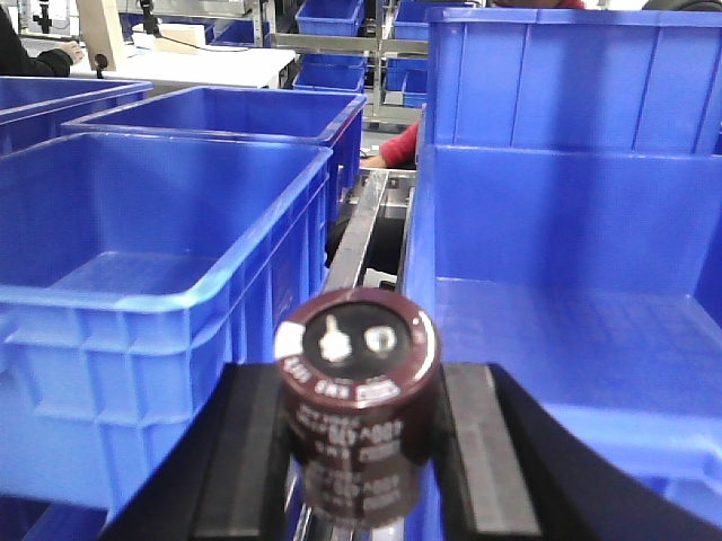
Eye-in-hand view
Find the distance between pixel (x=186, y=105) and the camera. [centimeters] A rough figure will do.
Roughly 99 cm from the viewpoint.

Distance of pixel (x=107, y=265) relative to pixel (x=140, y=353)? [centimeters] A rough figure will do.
Around 44 cm, point to point.

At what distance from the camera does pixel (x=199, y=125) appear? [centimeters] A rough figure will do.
Around 104 cm.

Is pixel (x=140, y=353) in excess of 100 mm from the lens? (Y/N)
Y

